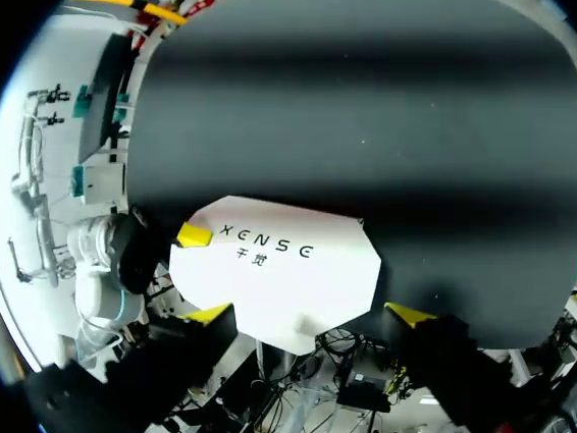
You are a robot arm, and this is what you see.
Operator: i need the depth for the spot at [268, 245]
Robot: Roughly 24.1 centimetres from the viewpoint.
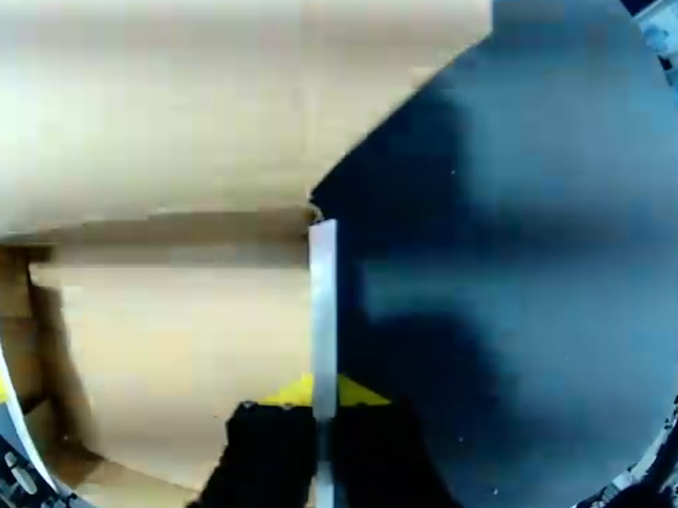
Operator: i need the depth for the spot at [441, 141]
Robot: Roughly 10.7 centimetres from the viewpoint.
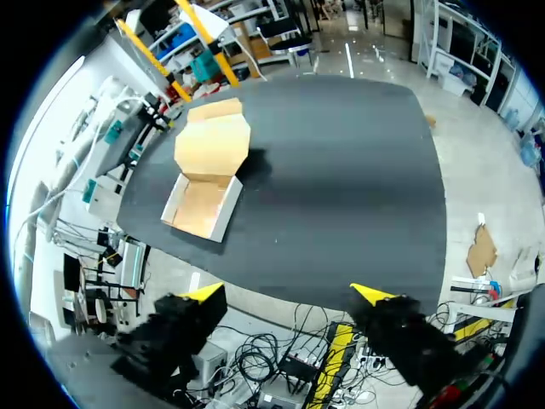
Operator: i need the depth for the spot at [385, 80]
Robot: Roughly 142.3 centimetres from the viewpoint.
